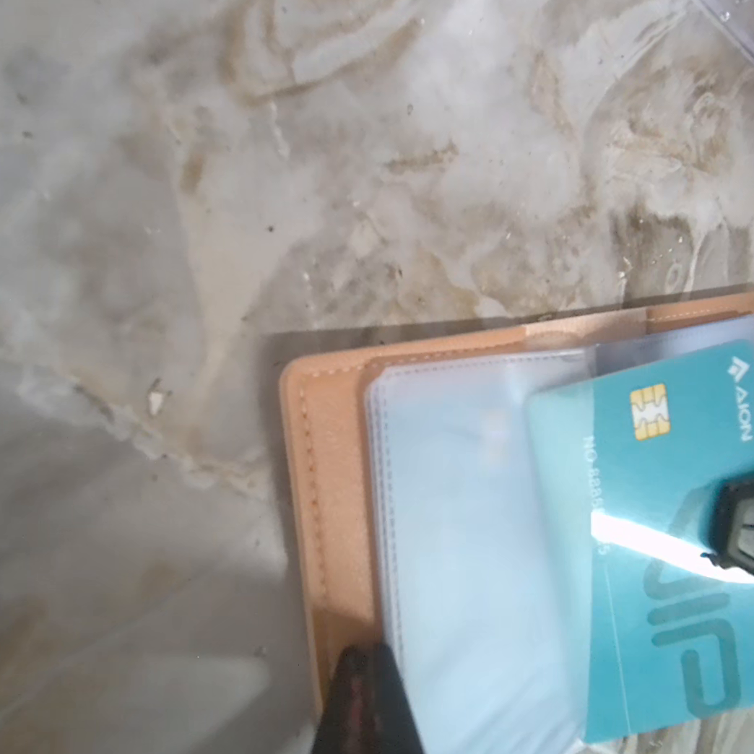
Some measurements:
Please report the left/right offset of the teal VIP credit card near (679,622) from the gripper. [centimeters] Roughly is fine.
The left/right displacement of the teal VIP credit card near (679,622) relative to the tool tip is 8cm right.

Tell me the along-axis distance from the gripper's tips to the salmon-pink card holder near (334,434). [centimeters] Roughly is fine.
Only counting the approach direction, the salmon-pink card holder near (334,434) is forward of the fingertip plane by 2cm.

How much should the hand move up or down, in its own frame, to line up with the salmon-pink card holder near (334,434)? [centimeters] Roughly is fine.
The up/down move of the end effector in its own frame that lines it up with the salmon-pink card holder near (334,434) is 4cm up.

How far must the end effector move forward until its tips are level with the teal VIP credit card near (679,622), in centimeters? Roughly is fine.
To be level with the teal VIP credit card near (679,622), the gripper must still advance 2cm.

